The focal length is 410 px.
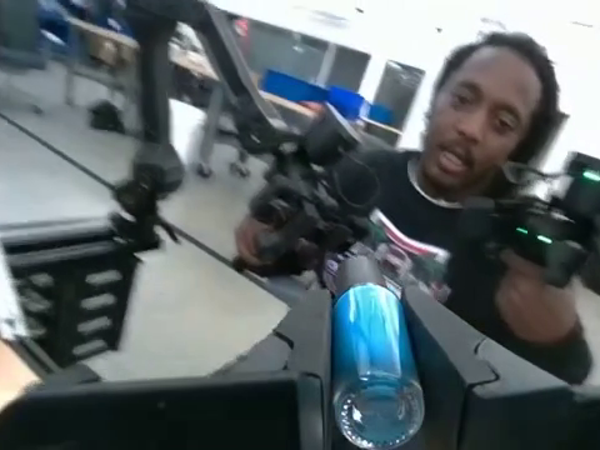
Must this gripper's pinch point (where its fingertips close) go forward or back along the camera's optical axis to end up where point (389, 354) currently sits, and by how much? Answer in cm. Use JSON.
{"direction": "back", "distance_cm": 3.4}

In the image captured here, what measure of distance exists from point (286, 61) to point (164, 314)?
3.02m

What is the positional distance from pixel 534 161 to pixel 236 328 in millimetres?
1591

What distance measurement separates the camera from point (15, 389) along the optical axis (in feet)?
1.27

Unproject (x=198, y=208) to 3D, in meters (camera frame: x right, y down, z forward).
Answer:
(-0.747, -0.124, 3.063)

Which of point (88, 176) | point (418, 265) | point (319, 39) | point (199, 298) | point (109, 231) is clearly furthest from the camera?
point (319, 39)

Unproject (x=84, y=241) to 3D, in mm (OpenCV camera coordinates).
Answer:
(-329, 26, 644)

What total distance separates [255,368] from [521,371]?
0.04 m

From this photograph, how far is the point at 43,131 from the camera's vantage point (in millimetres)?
3524

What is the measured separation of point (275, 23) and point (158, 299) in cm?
320.0

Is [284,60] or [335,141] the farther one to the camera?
[284,60]

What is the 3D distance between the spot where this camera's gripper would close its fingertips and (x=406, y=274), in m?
0.50

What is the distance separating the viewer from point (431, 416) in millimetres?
71

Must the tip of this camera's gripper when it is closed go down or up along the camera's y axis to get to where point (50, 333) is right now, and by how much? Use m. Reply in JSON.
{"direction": "down", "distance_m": 0.134}

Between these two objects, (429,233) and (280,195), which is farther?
(429,233)

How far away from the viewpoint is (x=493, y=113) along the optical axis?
0.55 m

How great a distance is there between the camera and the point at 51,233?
0.61 metres

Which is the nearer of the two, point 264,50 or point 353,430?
point 353,430

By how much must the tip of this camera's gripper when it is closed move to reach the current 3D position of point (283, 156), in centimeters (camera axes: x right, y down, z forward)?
(-3.9, -10.8, 41.9)

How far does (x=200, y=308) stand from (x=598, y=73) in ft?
12.07

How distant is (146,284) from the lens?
6.671 feet

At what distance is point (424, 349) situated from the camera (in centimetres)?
7.5

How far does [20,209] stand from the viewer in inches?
88.15

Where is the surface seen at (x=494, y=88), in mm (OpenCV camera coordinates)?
(267, -188, 536)

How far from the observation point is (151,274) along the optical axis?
213.3 centimetres

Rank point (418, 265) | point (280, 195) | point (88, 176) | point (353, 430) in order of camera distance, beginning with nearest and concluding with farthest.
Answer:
1. point (353, 430)
2. point (280, 195)
3. point (418, 265)
4. point (88, 176)

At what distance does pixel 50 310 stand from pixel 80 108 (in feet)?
15.46
